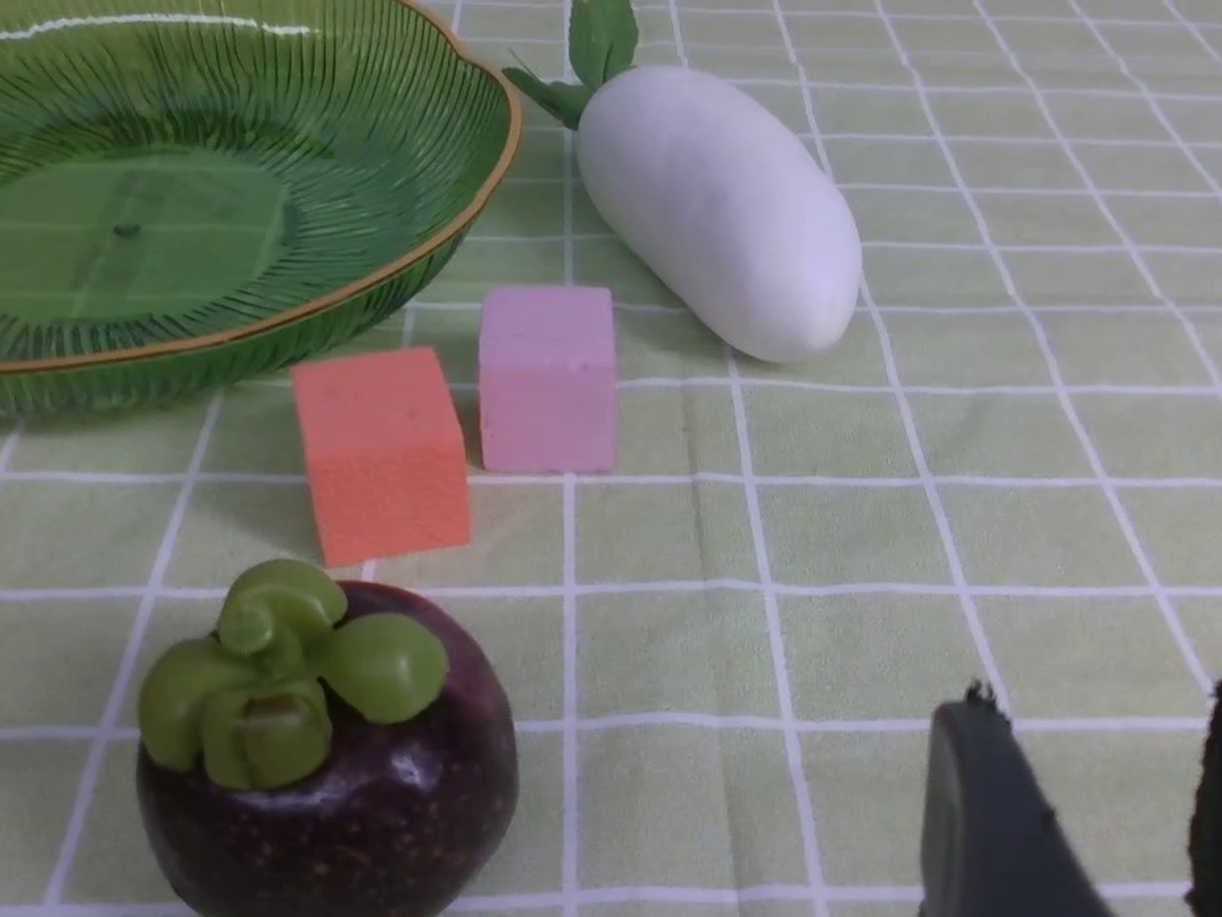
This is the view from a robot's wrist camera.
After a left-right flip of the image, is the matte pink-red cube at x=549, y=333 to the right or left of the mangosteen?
left
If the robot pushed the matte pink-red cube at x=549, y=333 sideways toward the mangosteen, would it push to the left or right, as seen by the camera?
left
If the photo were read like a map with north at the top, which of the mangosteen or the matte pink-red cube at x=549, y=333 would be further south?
the mangosteen
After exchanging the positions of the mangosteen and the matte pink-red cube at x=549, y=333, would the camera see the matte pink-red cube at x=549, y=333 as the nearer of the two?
yes
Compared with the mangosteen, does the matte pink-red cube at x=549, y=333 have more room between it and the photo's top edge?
no
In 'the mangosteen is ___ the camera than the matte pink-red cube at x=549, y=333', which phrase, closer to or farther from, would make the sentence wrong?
farther from
